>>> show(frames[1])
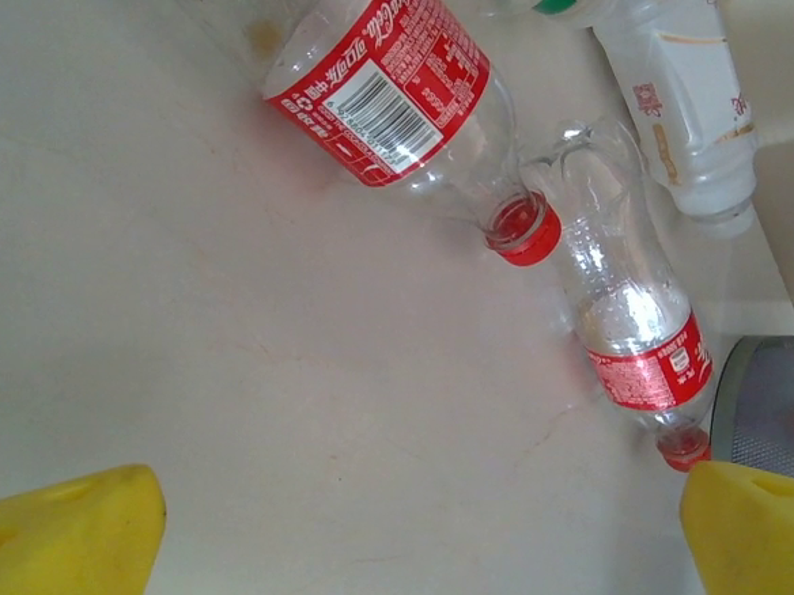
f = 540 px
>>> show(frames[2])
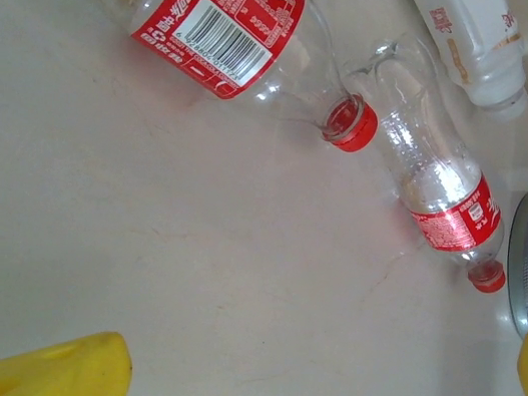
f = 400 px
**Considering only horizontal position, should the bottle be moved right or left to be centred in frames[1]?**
left

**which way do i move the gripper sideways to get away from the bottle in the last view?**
left

